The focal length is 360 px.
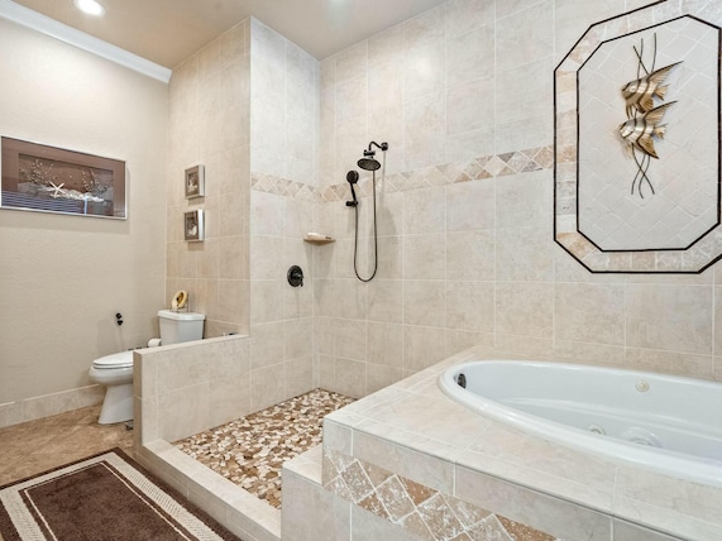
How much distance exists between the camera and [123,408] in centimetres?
238

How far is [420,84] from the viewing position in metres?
2.36

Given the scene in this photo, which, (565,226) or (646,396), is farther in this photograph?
(565,226)

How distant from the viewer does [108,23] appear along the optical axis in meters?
2.40

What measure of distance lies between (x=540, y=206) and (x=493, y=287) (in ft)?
1.66

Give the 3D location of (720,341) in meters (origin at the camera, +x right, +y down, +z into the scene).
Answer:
(1.55, 0.31, 1.58)

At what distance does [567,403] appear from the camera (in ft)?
5.49

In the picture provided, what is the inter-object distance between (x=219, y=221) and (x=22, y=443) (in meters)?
1.77

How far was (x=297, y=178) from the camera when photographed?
271 centimetres

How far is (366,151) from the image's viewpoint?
99.7 inches

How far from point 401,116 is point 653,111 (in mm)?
1352

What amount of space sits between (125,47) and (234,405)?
110 inches

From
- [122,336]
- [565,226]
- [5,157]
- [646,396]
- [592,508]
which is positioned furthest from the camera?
[122,336]

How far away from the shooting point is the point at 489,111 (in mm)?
2096

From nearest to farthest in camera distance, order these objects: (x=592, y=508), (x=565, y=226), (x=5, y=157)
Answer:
(x=592, y=508) < (x=565, y=226) < (x=5, y=157)

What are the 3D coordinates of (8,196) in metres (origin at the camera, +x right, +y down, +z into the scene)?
(-2.29, -0.48, 2.24)

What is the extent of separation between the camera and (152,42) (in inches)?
102

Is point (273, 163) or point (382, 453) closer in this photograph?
point (382, 453)

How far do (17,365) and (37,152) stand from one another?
1445 mm

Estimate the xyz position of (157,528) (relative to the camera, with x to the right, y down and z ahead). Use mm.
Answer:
(-828, 1050, 1419)

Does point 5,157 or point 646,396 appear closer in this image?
point 646,396

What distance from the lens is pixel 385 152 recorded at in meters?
2.51

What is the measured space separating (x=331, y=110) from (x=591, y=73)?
171cm
